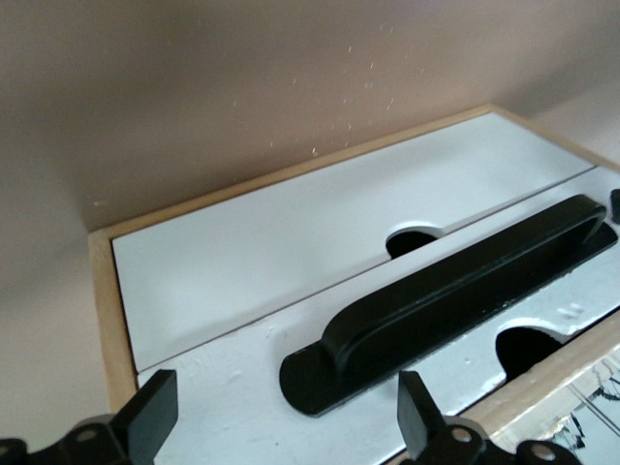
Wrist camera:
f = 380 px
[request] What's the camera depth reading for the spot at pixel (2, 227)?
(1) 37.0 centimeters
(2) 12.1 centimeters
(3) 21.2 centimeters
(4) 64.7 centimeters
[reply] (3)
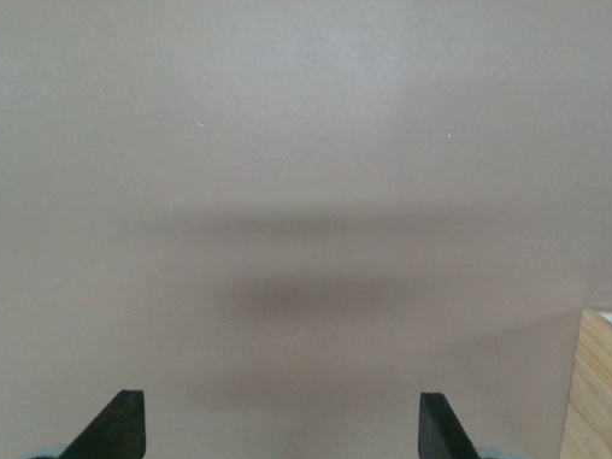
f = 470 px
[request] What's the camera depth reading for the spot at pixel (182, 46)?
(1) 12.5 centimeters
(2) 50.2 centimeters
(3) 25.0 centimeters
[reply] (2)
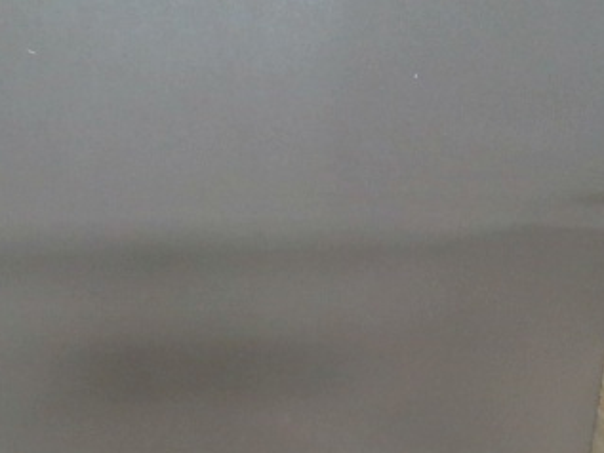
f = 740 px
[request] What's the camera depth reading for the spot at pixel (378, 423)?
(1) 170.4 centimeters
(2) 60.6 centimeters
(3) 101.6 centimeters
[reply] (2)
